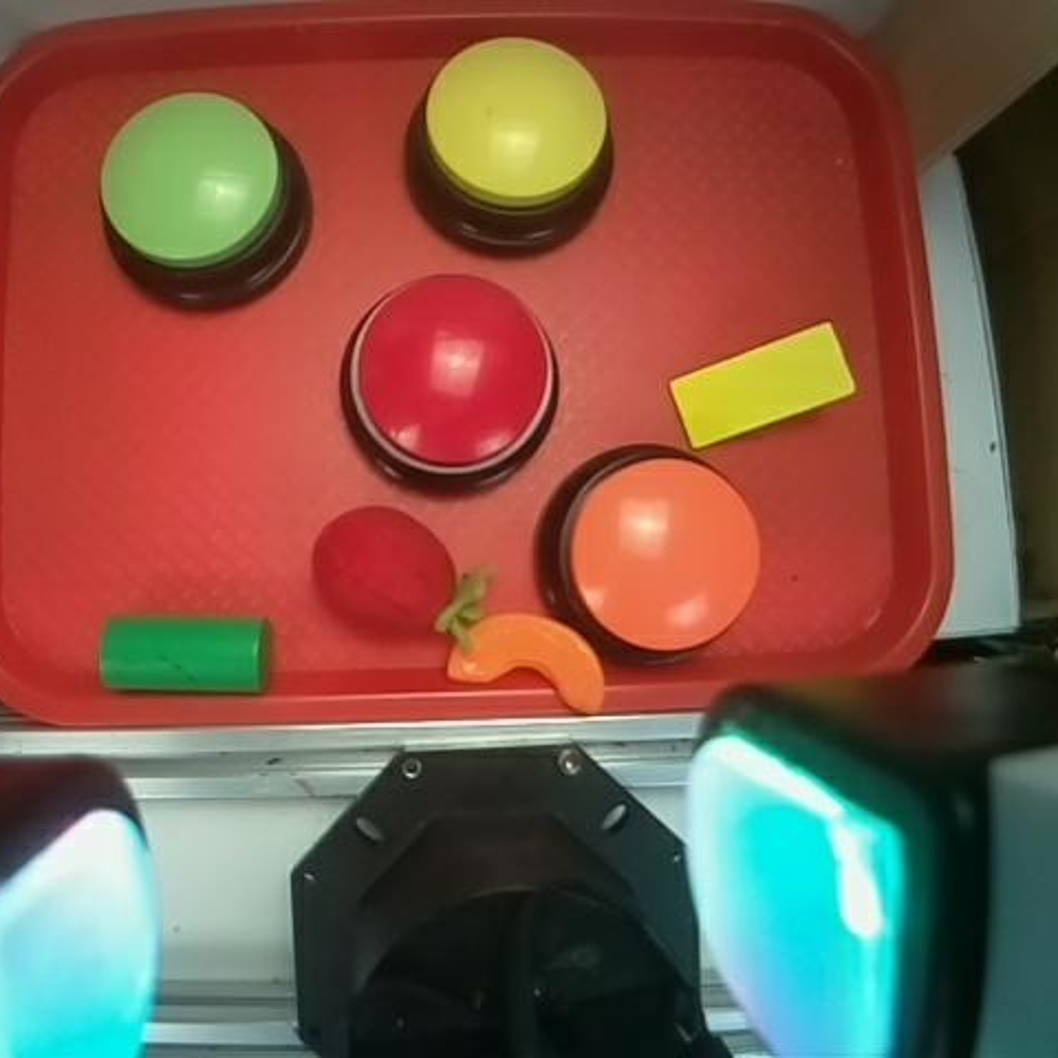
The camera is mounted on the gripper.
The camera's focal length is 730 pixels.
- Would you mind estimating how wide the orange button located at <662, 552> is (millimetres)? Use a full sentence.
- Side to side, the width of the orange button located at <662, 552> is about 71 millimetres.
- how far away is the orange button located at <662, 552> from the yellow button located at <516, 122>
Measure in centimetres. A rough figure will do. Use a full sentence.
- The real-world distance between the yellow button located at <516, 122> and the orange button located at <662, 552> is approximately 17 centimetres.
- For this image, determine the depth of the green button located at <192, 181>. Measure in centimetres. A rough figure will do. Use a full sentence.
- From the viewpoint of this photo, the green button located at <192, 181> is 27 centimetres away.
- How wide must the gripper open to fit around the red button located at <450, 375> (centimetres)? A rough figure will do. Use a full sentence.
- The breadth of the red button located at <450, 375> is about 8 centimetres.
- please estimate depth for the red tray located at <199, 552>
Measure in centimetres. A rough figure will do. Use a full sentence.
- Relative to the camera, the red tray located at <199, 552> sits at a depth of 29 centimetres.
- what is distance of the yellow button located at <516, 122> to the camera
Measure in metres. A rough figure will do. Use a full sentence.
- The range from the camera to the yellow button located at <516, 122> is 0.27 metres.
